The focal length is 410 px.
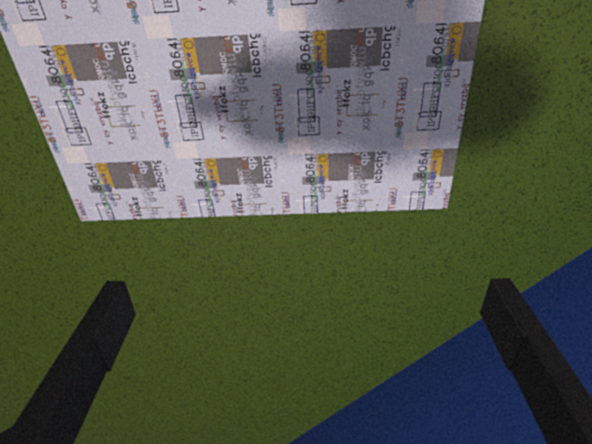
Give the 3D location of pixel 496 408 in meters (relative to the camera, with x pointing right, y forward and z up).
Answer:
(0.269, 0.555, -0.250)

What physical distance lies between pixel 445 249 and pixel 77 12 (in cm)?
31.6

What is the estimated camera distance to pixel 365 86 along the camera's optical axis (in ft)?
0.90

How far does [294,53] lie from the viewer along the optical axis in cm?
26.3

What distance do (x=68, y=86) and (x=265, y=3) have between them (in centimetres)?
14.4

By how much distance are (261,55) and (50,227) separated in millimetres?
229

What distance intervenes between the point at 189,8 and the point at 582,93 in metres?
0.26

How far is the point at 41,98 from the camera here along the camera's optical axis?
283 millimetres

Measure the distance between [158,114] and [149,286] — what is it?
17.0 cm

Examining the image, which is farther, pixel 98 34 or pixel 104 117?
pixel 104 117

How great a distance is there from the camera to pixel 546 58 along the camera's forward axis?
261 millimetres

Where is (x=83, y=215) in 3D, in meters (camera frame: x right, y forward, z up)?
(-0.174, 0.339, 0.005)

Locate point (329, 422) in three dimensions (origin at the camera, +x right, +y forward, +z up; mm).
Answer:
(65, 812, -393)

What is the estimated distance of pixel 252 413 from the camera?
500 mm

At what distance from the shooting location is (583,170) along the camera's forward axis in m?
0.30

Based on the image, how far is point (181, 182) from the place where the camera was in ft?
1.04

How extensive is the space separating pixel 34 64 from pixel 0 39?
0.073ft

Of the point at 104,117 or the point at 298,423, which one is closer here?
the point at 104,117

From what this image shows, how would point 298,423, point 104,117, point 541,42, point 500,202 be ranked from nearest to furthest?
point 541,42 → point 104,117 → point 500,202 → point 298,423

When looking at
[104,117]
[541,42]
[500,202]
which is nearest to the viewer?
[541,42]

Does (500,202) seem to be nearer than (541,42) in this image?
No

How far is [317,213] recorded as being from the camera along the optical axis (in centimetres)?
33.2

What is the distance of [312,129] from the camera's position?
29.1 centimetres
